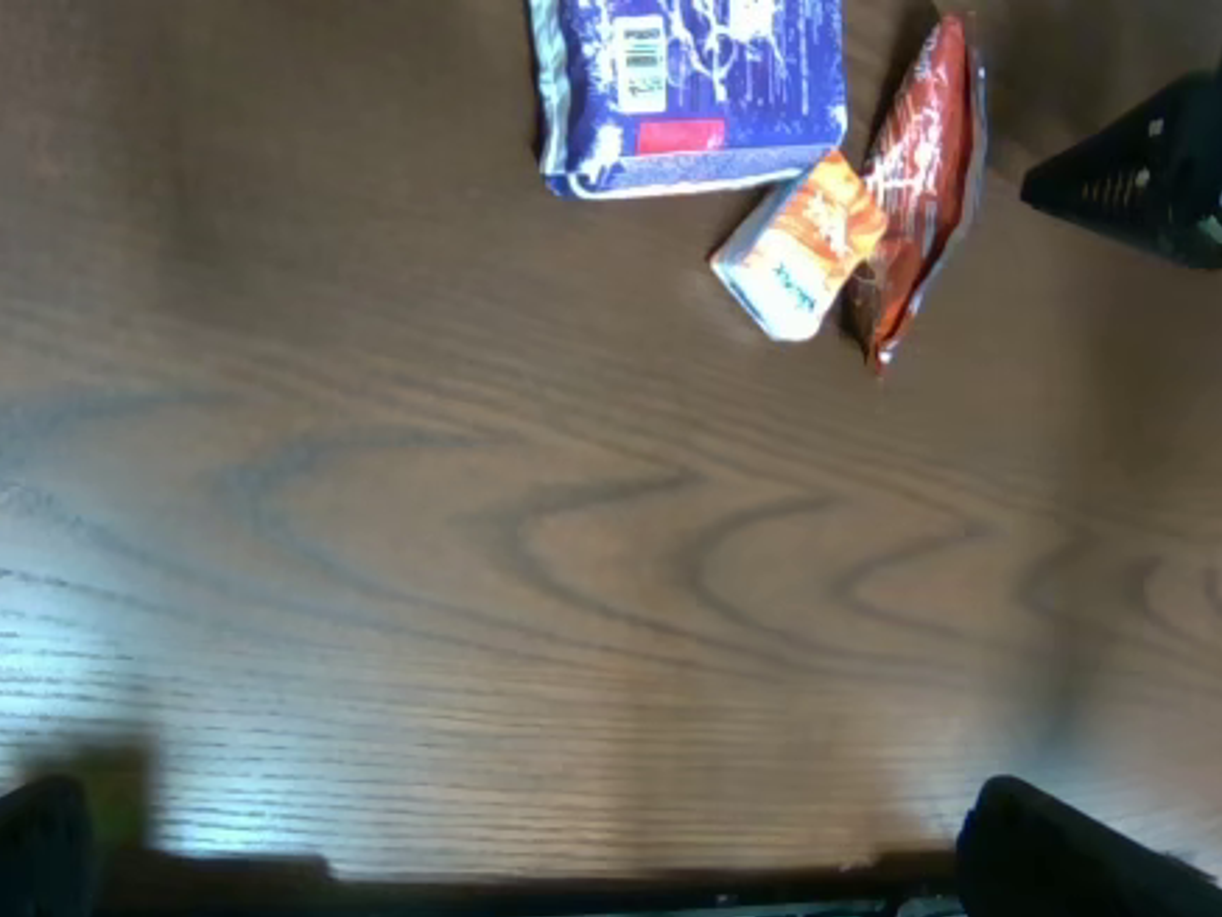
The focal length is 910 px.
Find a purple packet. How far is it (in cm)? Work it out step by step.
Position in the image: (694, 85)
Edges: (543, 99), (843, 99)
Size in the image = 843 − 543 = 300 px
Real size ≈ 12.4 cm
Depth = focal length × real size / size in the image = 910 × 12.4 / 300 = 37.6 cm
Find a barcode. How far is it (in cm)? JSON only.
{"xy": [633, 68], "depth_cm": 33.7}
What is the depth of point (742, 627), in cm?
45.8
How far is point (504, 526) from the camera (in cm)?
39.9
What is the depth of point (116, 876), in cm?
35.0
